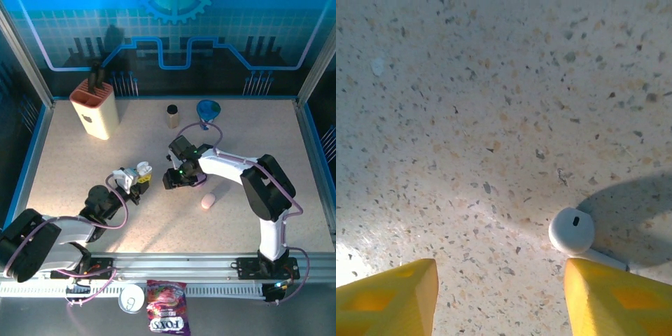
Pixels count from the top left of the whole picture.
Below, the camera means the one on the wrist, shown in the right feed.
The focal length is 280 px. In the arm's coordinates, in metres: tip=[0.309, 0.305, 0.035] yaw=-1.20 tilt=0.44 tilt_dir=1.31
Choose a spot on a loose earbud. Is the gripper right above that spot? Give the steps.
Loose earbud: pixel (573, 231)
Spot straight below the gripper: (520, 242)
Error right in the image: about 0.022 m
Error up in the image: about 0.012 m
Image right, in the arm's axes = (cos(yaw), sin(yaw)) = (cos(-1.20), sin(-1.20)) = (0.362, -0.932)
Image up, in the arm's axes = (-sin(yaw), cos(yaw)) = (0.932, 0.362)
Move = error right * image right + error up * image up = 0.022 * (0.362, -0.932) + 0.012 * (0.932, 0.362) = (0.019, -0.016) m
Target = tip + move = (0.309, 0.305) + (0.019, -0.016) = (0.328, 0.289) m
Length of the move = sqrt(0.019^2 + (-0.016)^2) = 0.025 m
Lined up (within 0.02 m)? 0.025 >= 0.02, so no
